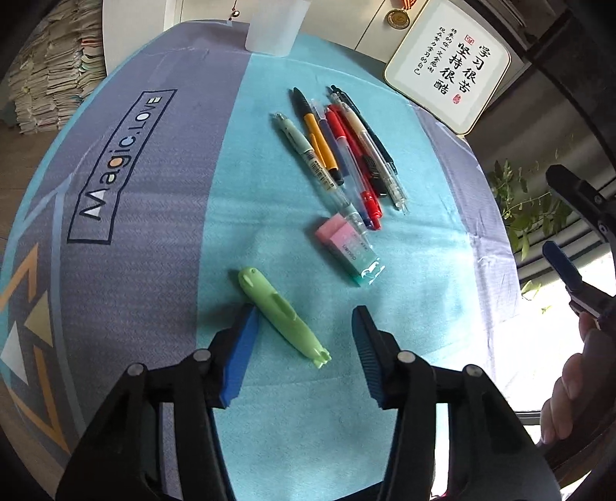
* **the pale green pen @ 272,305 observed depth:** 12 cm
